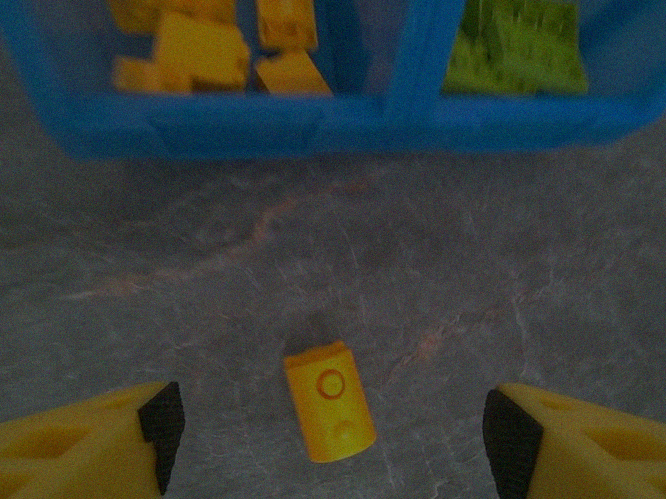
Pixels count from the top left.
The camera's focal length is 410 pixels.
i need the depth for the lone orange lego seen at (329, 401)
About 18.2 centimetres.
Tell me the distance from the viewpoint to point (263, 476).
About 19.7 centimetres.
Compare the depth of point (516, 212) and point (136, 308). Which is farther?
Point (516, 212).
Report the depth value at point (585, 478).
About 6.2 centimetres.
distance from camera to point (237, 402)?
About 20.2 centimetres.
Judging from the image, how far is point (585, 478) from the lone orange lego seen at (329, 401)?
About 13.1 centimetres.
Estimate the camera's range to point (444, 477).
About 21.5 centimetres.
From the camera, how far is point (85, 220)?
About 20.5 centimetres.
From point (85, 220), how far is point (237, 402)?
About 11.9 centimetres.
